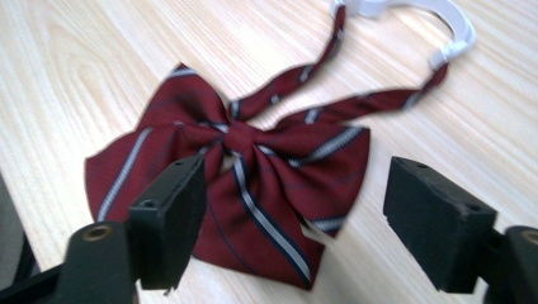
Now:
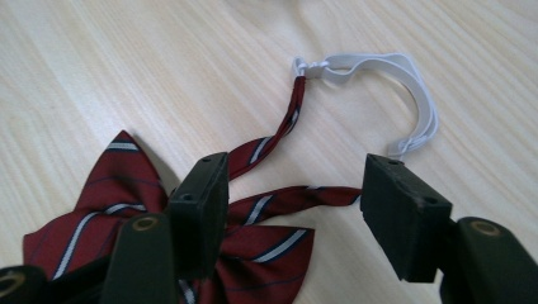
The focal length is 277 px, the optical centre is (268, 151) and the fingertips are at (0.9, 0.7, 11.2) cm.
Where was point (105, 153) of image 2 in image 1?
[162, 85]
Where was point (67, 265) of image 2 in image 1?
[125, 181]
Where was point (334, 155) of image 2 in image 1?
[377, 73]
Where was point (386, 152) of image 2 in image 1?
[428, 63]
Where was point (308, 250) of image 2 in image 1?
[367, 146]
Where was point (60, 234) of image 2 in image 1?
[117, 154]
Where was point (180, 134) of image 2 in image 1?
[232, 67]
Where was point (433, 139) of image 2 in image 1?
[471, 53]
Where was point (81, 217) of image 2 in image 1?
[139, 136]
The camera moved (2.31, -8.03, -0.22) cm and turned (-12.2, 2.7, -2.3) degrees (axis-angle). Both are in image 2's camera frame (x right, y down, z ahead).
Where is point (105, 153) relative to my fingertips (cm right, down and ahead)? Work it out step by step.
In image 1: (162, 85)
Lens distortion: small
With the camera's turn undone = (162, 85) rotated by (12.2, -2.7, 2.3) degrees = (142, 11)
Parallax in y = 11 - 153 = -142 px
Pixels from centre = 11 - 151 = -140 px
Depth = (focal length * move down - pixels from centre * move ahead) / parallax = (277 * (-8.03) - (-140) * (-0.22)) / (-142) = (-2224.31 - 30.8) / (-142) = -2255.11 / (-142) = 15.9 cm
Right of the camera = (x - centre x) * depth / focal length = (105 - 268) * 15.9 / 277 = -9.4 cm
Down from the camera = (y - centre y) * depth / focal length = (153 - 151) * 15.9 / 277 = 0.1 cm
Offset = (right, down, depth) - fingertips = (-9.4, 0.1, 15.9) - (0.9, 0.7, 11.2) = (-10.3, -0.6, 4.7) cm
Between the fingers? no
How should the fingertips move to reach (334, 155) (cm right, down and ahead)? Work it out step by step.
In image 1: (377, 73)
Lens distortion: small
With the camera's turn undone = (377, 73) rotated by (12.2, -2.7, 2.3) degrees = (375, 11)
Parallax in y = 11 - 155 = -144 px
Pixels from centre = 11 - 151 = -140 px
Depth = (focal length * move down - pixels from centre * move ahead) / parallax = (277 * (-8.03) - (-140) * (-0.22)) / (-144) = (-2224.31 - 30.8) / (-144) = -2255.11 / (-144) = 15.7 cm
Right of the camera = (x - centre x) * depth / focal length = (334 - 268) * 15.7 / 277 = 3.7 cm
Down from the camera = (y - centre y) * depth / focal length = (155 - 151) * 15.7 / 277 = 0.2 cm
Offset = (right, down, depth) - fingertips = (3.7, 0.2, 15.7) - (0.9, 0.7, 11.2) = (2.8, -0.5, 4.5) cm
Between the fingers? no
